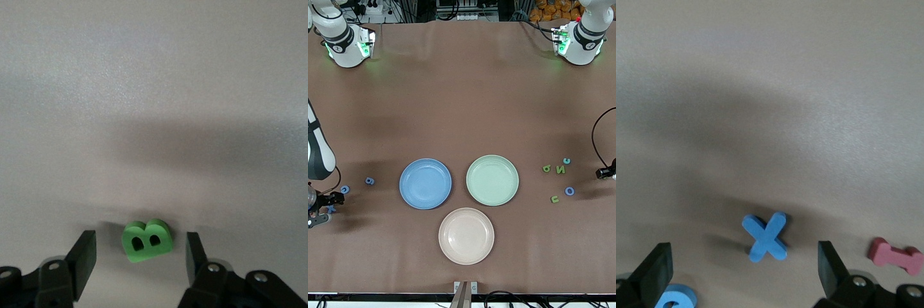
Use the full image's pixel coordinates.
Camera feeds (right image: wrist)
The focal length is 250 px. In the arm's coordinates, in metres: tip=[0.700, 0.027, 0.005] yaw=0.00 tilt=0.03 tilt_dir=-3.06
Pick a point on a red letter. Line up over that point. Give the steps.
Red letter: at (896, 255)
Going straight down, the gripper lands at: (746, 239)
Gap right in the picture ≈ 0.100 m
Gap up in the picture ≈ -0.008 m
Picture right, in the arm's axes = (cos(yaw), sin(yaw)) = (cos(0.00), sin(0.00)) = (1.000, 0.000)
Picture up, in the arm's axes = (-sin(yaw), cos(yaw)) = (0.000, 1.000)
Move = gap right × picture right + gap up × picture up = 0.100 × (1.000, 0.000) + (-0.008) × (0.000, 1.000) = (0.100, -0.008) m
Goal = tip + move = (0.700, 0.027) + (0.100, -0.008) = (0.800, 0.019) m
Distance to move = √(0.100² + (-0.008)²) = 0.100 m
Lined up already (within 0.02 m)? 0.100 ≥ 0.02, so no
